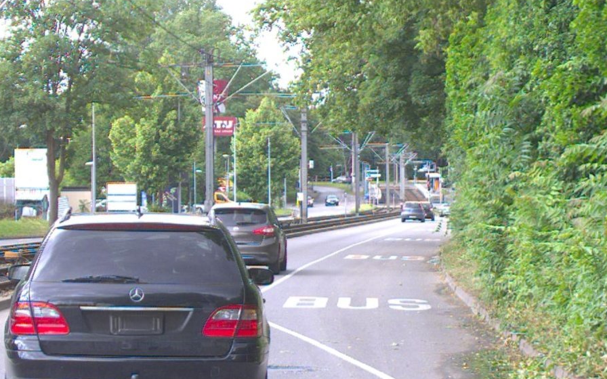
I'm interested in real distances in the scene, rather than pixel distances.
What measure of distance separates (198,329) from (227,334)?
1.29ft

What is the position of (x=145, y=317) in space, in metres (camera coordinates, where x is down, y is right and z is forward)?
(0.78, -0.97, 14.33)

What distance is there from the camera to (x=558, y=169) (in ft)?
91.0

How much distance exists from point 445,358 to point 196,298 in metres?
9.06

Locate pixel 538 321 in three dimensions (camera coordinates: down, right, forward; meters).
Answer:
(1.45, 2.61, 25.76)

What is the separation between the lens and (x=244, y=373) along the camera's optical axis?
14434 millimetres

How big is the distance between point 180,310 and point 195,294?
15 cm

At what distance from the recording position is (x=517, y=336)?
87.5ft

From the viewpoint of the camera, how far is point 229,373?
47.4 feet

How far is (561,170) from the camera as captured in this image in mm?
27506

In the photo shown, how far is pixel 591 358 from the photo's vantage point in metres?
19.8

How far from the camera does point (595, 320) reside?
21.8m

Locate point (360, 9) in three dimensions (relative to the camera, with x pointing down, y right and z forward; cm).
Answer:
(-263, 83, 3423)

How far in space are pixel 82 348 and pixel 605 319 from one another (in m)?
7.15

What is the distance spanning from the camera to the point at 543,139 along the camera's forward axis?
28029mm

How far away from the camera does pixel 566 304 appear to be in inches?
937
